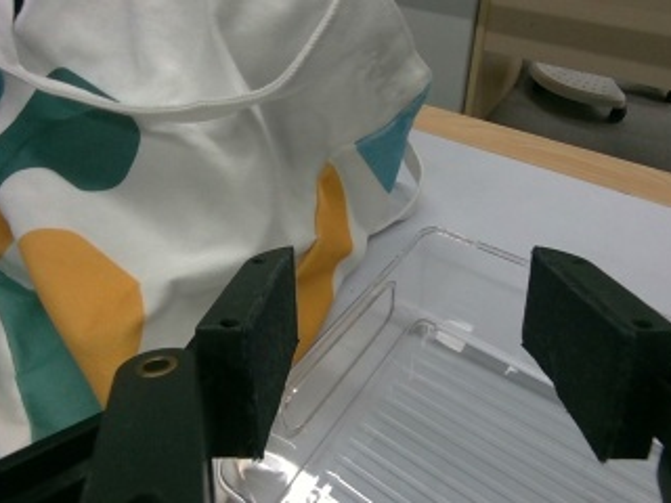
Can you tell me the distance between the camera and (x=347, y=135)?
0.27m

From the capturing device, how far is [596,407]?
74mm

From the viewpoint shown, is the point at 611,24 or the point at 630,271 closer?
the point at 630,271

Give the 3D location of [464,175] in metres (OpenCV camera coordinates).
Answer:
(0.117, -0.069, 0.403)

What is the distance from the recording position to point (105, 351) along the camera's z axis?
0.20 metres

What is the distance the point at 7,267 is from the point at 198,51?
20.8 centimetres

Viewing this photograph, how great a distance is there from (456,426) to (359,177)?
0.517 feet

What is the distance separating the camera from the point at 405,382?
0.845 ft

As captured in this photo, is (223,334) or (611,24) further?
(611,24)

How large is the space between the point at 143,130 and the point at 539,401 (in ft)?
0.82

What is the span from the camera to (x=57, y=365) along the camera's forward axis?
27.1 centimetres

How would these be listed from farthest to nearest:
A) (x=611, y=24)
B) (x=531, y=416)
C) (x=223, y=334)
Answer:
(x=611, y=24) → (x=531, y=416) → (x=223, y=334)

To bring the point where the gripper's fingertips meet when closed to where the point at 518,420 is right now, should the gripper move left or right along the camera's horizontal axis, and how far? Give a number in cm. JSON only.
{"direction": "right", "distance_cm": 8.0}

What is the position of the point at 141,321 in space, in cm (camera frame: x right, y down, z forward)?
(-8.2, 3.0, 20.2)

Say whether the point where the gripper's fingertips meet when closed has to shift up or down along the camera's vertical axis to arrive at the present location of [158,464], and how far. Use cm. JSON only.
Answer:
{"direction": "down", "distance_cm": 1.7}

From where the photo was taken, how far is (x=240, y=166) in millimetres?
218

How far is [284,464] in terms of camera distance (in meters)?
0.23

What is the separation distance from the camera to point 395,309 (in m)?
0.30

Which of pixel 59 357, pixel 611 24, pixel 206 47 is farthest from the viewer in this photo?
pixel 611 24

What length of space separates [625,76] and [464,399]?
1.33 m

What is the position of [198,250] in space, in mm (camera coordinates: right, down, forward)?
(-61, 0, 211)

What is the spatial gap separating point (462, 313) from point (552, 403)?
7.5 cm

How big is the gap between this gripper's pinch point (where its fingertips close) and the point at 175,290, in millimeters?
130

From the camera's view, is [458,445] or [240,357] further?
[458,445]

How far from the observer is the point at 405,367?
0.26 m

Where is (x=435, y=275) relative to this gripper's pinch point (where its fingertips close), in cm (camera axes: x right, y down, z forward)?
(5.2, 1.1, 20.5)
